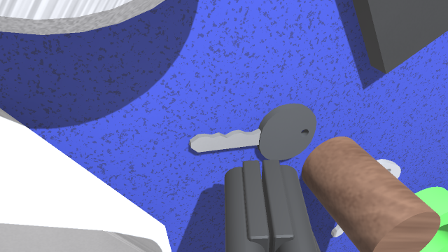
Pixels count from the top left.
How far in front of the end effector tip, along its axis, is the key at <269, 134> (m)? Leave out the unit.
0.023
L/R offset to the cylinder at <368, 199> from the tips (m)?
0.042 right
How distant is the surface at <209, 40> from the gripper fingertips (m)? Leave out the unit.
0.054
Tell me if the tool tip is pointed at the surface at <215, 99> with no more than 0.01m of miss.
No.
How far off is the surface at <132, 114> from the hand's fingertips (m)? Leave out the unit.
0.052
